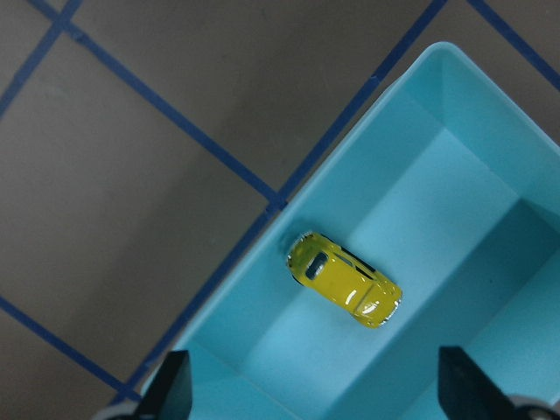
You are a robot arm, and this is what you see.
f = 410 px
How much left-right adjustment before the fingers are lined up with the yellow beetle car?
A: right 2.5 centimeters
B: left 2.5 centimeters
A: right 2.5 centimeters

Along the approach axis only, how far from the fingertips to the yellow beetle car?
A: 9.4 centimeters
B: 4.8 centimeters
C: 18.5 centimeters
C: 18.5 centimeters

